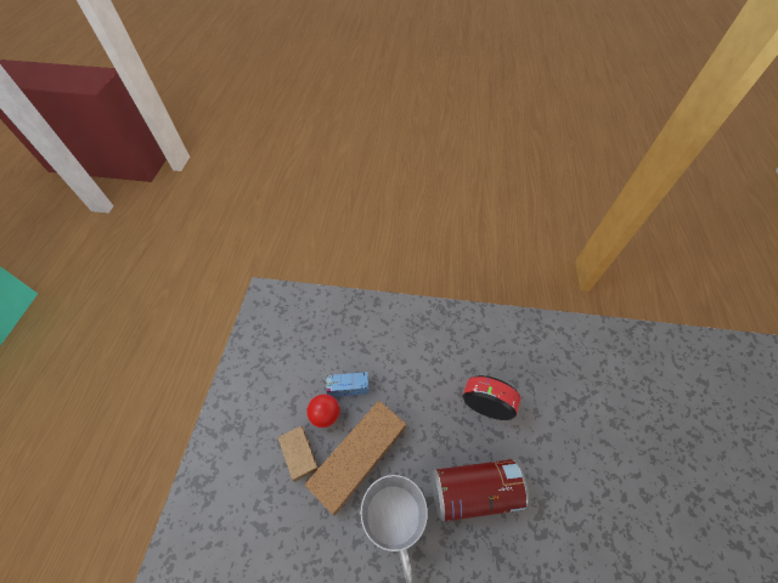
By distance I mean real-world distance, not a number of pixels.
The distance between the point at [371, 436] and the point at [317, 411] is 9.0 cm.
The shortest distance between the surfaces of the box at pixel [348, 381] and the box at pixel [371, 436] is 2.6 cm.
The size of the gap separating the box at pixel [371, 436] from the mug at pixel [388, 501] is 2.2 cm.
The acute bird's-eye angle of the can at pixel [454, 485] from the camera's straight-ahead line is 83°.
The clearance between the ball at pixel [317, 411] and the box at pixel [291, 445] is 1.4 cm.
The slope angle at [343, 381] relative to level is 0°.
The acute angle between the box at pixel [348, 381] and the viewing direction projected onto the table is 84°.
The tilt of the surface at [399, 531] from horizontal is 0°.
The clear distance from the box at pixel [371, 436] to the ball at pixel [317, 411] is 3.1 cm.
